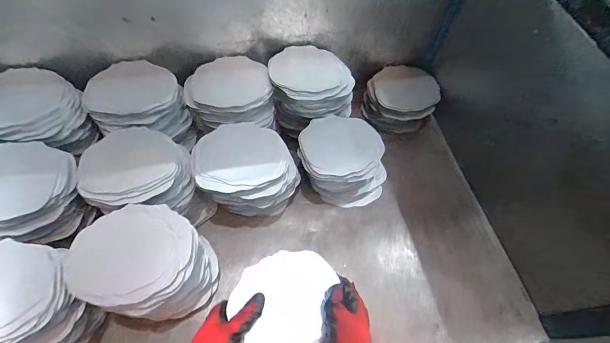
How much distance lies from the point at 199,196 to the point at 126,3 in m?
0.37

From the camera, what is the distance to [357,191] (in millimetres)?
686

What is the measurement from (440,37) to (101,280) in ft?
2.63

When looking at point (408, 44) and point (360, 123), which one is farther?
point (408, 44)

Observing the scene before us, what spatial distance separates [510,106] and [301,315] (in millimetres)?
546

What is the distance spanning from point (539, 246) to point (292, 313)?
0.48m

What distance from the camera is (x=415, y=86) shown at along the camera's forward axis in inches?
30.15

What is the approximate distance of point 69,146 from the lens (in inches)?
24.18

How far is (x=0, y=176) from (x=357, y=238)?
2.003ft

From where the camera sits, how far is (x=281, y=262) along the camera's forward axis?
508 mm

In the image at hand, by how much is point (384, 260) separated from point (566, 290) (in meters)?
0.32

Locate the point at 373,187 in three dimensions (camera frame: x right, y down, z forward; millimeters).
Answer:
(150, 34, 706)

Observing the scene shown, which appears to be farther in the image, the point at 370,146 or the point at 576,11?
the point at 370,146

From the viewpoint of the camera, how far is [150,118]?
1.967ft

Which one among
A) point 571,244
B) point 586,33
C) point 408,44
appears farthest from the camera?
point 408,44

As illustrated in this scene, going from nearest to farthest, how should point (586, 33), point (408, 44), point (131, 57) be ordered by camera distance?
point (586, 33)
point (131, 57)
point (408, 44)

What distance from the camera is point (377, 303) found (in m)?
0.60

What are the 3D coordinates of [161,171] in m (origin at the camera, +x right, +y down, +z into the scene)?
(-0.242, 0.000, 0.544)

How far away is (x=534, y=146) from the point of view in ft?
1.96

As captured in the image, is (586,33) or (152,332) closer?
(586,33)

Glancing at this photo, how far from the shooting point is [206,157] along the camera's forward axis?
0.57 m

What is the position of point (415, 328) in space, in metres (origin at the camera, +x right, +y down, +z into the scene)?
(0.201, 0.285, 0.588)

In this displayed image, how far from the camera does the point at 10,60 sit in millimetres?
576
